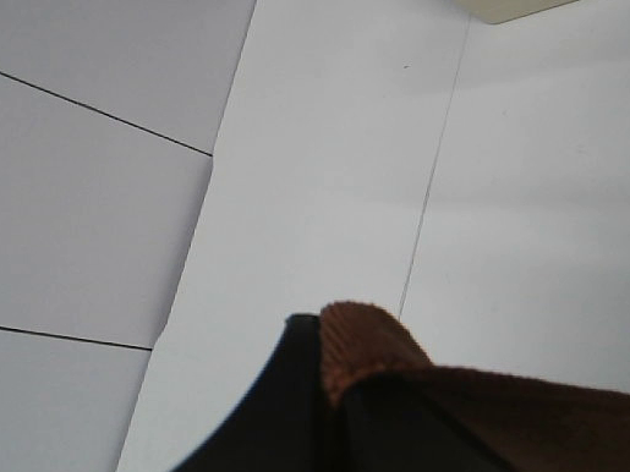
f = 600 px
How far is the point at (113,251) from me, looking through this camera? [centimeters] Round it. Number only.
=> 106
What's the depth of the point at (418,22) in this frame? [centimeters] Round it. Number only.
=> 86
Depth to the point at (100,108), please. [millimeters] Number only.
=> 1020
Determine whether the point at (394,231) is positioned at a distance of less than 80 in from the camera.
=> Yes.
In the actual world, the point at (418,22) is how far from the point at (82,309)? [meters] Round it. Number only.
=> 0.71
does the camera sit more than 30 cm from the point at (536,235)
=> Yes.
